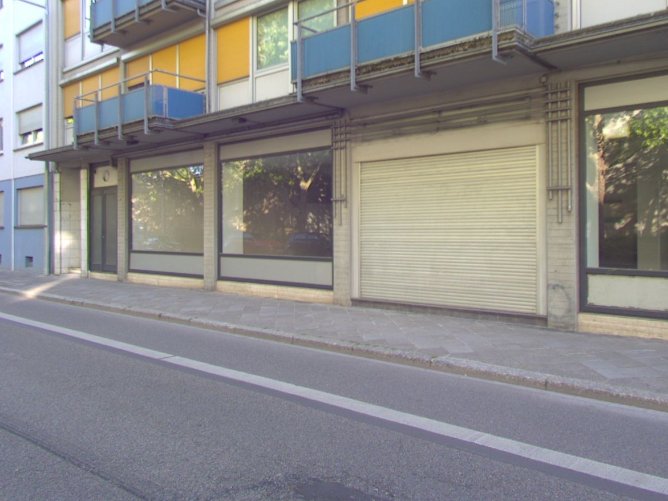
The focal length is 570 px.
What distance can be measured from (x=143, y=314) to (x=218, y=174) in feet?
12.3

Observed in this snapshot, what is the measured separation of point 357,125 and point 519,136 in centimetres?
306

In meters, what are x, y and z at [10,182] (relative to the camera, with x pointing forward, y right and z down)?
(20.98, -12.12, -2.45)

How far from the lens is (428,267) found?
9493mm

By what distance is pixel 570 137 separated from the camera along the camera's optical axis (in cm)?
782

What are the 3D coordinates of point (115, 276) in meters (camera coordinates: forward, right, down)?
(16.00, -6.17, 0.70)

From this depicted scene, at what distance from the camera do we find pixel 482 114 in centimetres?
872

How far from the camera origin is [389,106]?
9733 mm

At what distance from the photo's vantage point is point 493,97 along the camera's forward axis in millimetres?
8613

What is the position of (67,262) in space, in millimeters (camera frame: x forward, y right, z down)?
(18485, -8711, 384)

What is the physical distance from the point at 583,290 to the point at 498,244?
1369 mm

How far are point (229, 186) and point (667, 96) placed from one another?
29.6 ft

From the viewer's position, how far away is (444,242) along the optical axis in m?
9.27

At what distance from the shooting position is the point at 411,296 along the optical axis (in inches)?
382

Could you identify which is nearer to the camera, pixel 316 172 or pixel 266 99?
pixel 266 99

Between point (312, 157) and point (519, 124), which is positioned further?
point (312, 157)

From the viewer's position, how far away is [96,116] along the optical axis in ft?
44.6

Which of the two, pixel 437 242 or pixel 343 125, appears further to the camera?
pixel 343 125

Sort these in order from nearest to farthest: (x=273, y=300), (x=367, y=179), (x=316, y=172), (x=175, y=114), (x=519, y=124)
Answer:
(x=519, y=124)
(x=367, y=179)
(x=273, y=300)
(x=175, y=114)
(x=316, y=172)

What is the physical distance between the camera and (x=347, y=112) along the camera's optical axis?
10329mm

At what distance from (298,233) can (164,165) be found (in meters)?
7.27

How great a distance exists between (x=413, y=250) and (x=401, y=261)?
0.31m

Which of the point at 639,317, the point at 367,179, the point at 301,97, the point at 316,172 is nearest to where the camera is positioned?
the point at 639,317
